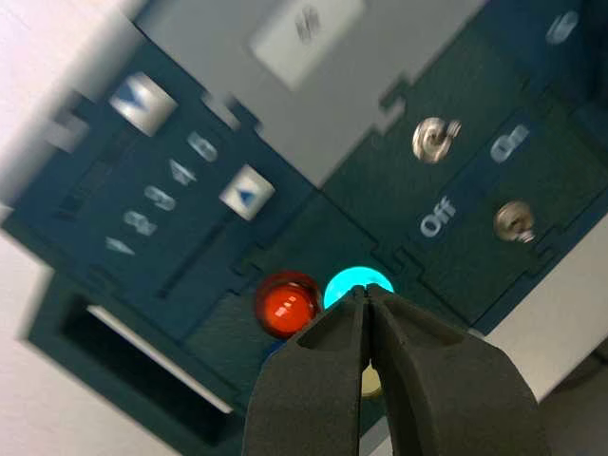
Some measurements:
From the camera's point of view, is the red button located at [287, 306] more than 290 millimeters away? no
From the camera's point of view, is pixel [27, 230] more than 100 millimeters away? yes
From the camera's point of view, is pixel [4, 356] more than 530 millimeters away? no
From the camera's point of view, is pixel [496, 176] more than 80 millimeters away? yes
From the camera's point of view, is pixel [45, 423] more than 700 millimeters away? no
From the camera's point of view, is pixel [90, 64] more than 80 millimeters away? yes
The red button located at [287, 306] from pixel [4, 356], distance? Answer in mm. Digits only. 239
